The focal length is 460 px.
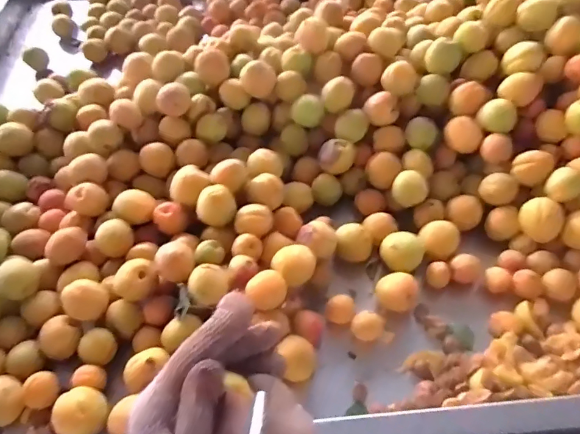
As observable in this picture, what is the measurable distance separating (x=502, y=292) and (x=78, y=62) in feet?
3.147

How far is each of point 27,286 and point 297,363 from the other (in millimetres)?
296

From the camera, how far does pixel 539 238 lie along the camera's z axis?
1.747 ft

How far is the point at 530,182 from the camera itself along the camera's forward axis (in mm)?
554

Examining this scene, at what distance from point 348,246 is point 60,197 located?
15.13 inches

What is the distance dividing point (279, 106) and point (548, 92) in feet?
1.222

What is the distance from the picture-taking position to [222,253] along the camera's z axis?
21.26 inches

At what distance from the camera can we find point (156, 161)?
0.613m

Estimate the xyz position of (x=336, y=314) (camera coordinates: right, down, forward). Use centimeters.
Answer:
(5.2, 10.8, 50.7)

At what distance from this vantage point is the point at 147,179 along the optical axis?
62.3 centimetres

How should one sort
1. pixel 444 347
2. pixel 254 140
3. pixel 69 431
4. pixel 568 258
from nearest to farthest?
pixel 69 431 → pixel 444 347 → pixel 568 258 → pixel 254 140

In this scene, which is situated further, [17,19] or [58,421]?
[17,19]

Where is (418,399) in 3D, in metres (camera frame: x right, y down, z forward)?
(0.126, 0.179, 0.446)

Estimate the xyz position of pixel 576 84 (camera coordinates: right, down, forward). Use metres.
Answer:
(0.364, -0.168, 0.581)

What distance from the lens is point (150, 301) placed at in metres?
0.509

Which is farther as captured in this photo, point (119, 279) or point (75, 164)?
point (75, 164)

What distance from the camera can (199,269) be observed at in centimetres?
48.8

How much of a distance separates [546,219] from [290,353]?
33.1 cm

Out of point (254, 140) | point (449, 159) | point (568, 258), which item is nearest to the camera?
point (568, 258)

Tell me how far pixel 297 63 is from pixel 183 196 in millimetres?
253

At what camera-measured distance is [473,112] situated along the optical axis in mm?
604

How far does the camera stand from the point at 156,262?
0.501 metres
